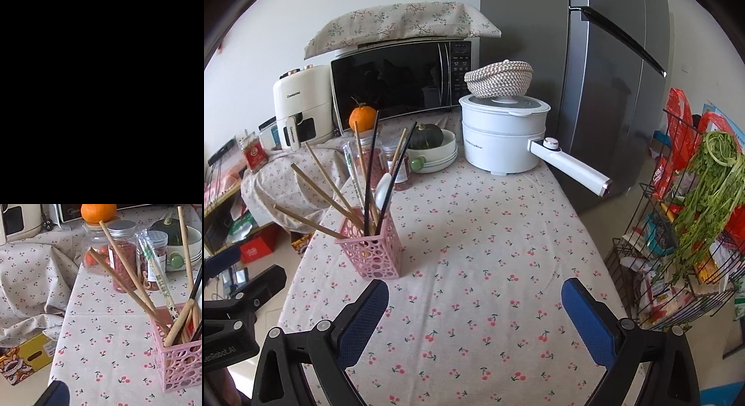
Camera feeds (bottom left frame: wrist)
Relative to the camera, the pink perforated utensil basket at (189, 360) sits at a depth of 248 mm.
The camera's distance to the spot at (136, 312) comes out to 426 mm.
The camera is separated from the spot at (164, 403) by 273 mm.
